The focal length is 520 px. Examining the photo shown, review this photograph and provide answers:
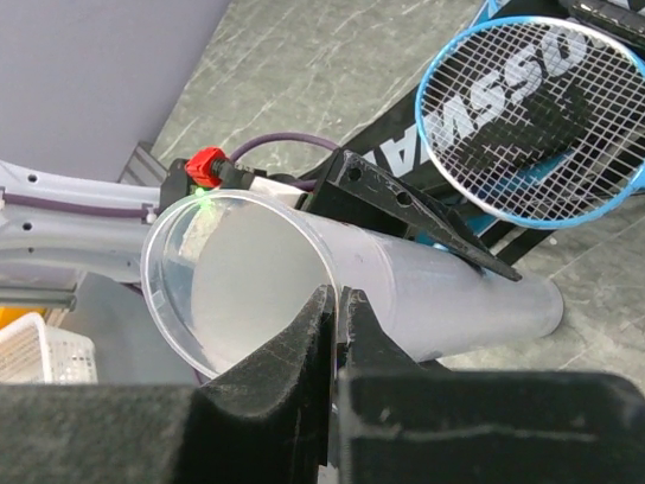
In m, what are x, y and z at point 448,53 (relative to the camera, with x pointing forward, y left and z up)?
(0.543, -0.137, 0.203)

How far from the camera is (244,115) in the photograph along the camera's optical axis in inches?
30.05

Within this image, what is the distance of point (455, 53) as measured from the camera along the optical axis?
1.779 ft

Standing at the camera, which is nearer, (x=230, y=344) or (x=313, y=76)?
(x=230, y=344)

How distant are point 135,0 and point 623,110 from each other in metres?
0.660

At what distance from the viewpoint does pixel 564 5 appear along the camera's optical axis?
1.572ft

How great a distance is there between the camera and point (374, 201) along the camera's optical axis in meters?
0.298

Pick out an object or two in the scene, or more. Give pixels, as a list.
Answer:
- clear round cap [236,276]

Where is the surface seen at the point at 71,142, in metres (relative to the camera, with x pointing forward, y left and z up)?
(0.810, 0.381, 0.151)

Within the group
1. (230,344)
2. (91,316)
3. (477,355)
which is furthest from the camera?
(91,316)

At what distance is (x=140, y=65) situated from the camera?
0.809 meters

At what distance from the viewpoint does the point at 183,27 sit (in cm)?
81.5

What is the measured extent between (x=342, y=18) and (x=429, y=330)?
0.570 meters

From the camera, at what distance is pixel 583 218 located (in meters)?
0.449

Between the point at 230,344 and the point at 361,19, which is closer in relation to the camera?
the point at 230,344

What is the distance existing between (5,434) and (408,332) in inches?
7.35

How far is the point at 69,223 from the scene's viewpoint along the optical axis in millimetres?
379

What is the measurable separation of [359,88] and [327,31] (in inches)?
4.25
